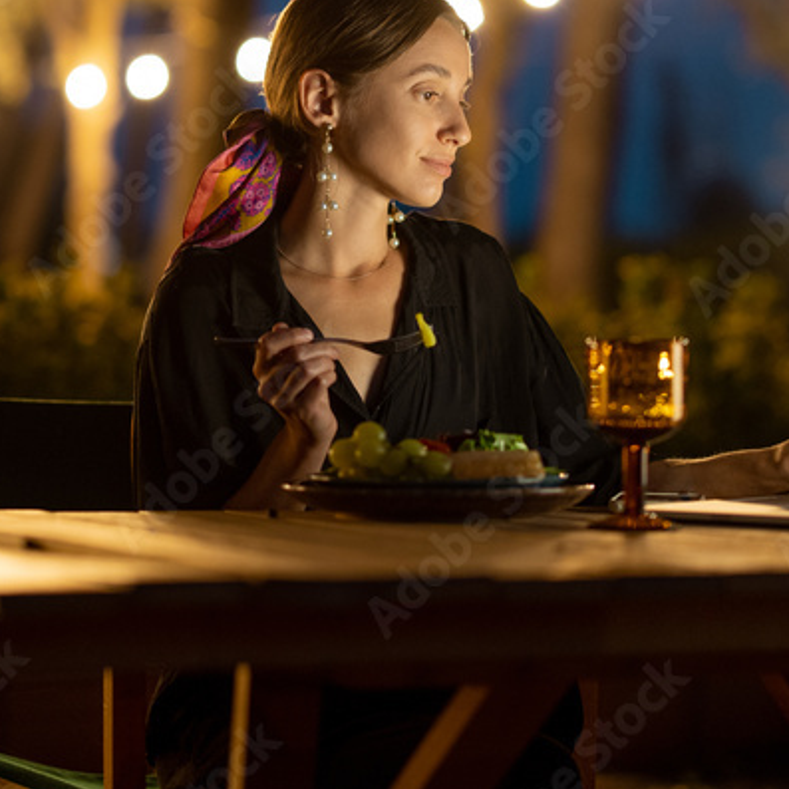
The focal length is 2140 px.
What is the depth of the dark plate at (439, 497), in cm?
256.1
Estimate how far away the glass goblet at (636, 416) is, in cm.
247.9
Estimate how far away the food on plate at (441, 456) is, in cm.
258.2
